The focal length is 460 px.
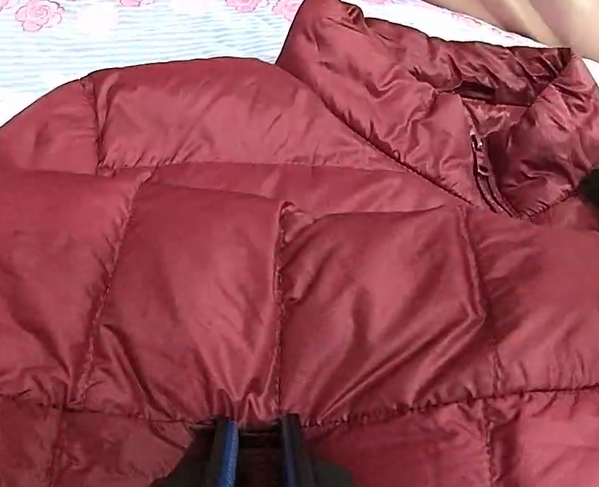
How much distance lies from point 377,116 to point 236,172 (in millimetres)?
73

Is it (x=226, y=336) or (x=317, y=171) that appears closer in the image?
(x=226, y=336)

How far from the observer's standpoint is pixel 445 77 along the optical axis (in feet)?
0.77

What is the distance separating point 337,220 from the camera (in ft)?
0.49

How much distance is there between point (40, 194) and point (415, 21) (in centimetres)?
31.0

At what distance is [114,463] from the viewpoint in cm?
9.2

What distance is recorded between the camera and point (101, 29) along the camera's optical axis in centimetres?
27.7

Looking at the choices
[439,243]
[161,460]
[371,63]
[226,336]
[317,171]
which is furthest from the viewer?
[371,63]

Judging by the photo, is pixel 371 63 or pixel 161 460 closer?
pixel 161 460

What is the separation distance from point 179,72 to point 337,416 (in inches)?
5.97

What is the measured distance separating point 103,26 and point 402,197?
0.813ft

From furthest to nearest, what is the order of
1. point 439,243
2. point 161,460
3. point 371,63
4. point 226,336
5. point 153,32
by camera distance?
1. point 153,32
2. point 371,63
3. point 439,243
4. point 226,336
5. point 161,460

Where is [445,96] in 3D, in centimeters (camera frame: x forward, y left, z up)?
(21.9, -7.5, 7.7)

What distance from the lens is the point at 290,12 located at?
0.32 m

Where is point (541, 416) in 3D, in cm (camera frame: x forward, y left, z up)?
(10.4, -6.6, -4.3)

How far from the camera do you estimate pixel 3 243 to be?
0.388 feet

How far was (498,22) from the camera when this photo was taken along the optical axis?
382 mm

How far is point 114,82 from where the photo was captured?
17.4 centimetres

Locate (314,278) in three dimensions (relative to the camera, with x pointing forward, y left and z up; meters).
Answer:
(0.133, -0.004, -0.010)

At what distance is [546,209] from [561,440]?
0.13 metres

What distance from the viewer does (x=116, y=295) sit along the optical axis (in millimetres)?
119

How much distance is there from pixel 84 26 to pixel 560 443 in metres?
0.35
